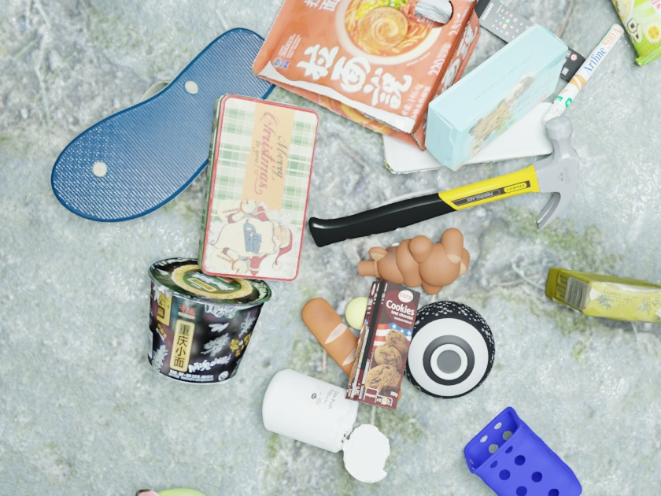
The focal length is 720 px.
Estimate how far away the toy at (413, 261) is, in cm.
86.0
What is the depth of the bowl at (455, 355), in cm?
86.9
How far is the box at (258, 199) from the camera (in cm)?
82.9
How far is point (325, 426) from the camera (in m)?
0.83
